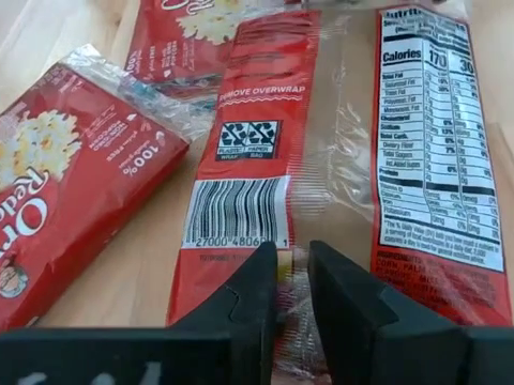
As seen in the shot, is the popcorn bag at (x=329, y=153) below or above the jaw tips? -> Above
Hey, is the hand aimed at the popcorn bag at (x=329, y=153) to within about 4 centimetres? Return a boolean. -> True
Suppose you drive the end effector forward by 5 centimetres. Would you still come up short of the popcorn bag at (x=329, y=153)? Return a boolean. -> False
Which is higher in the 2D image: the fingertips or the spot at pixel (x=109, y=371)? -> The fingertips
